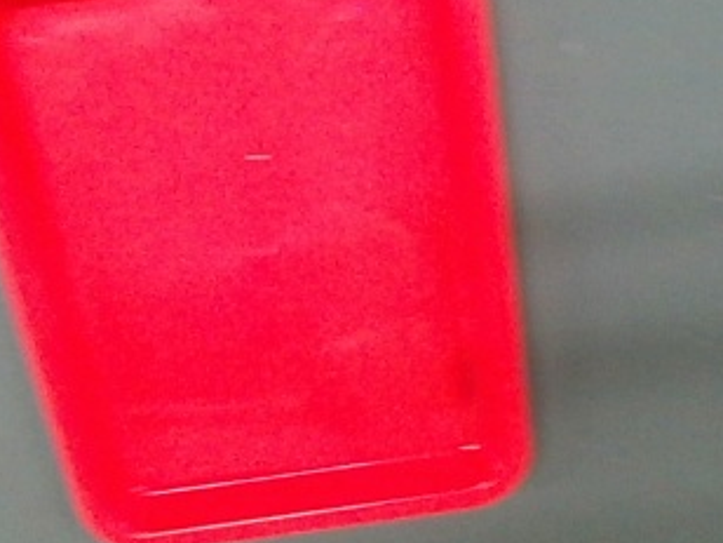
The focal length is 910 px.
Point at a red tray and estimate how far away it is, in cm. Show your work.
Location: (231, 144)
Endpoints: (2, 266), (505, 189)
Size in pixels = sqrt((505 - 2)^2 + (266 - 189)^2) = 509 px
True size: about 27.1 cm
Distance from the camera = focal length * true size / size in pixels = 910 * 27.1 / 509 = 48.4 cm
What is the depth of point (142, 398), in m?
0.534
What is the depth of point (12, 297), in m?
0.510
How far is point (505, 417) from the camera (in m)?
0.523
